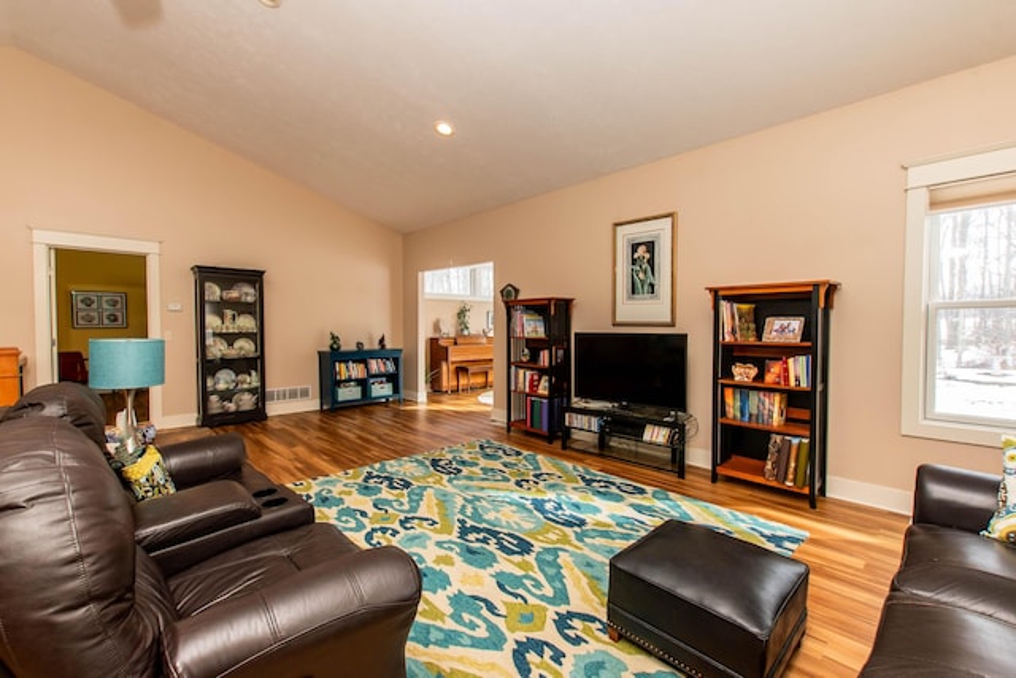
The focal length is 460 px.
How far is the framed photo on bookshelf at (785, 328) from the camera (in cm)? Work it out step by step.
Edge pixels: (762, 329), (803, 329)
Actual span: about 29.6 cm
Span in pixels = 803 - 762 = 41 px
Depth = focal length * actual span / span in pixels = 460 * 29.6 / 41 = 332.1 cm
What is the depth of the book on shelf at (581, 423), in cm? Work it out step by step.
Edge pixels: (565, 418), (601, 425)
Actual span: about 36.3 cm
Span in pixels = sqrt((601 - 565)^2 + (425 - 418)^2) = 37 px
Depth = focal length * actual span / span in pixels = 460 * 36.3 / 37 = 451.3 cm
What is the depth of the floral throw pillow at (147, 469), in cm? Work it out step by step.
Edge pixels: (146, 444), (168, 495)
Actual span: about 23.7 cm
Span in pixels = sqrt((168 - 146)^2 + (495 - 444)^2) = 56 px
Depth = focal length * actual span / span in pixels = 460 * 23.7 / 56 = 194.7 cm
